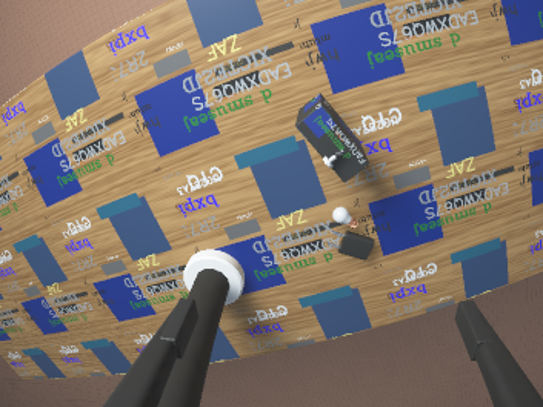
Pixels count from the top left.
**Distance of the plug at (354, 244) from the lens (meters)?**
0.489 metres.

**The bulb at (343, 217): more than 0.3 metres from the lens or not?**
Yes.

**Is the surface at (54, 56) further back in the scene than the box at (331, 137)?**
Yes.

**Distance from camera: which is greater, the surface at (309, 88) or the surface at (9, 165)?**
The surface at (9, 165).

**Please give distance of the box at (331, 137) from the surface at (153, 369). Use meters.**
0.287 metres.

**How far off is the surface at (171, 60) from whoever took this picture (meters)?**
0.427 metres.

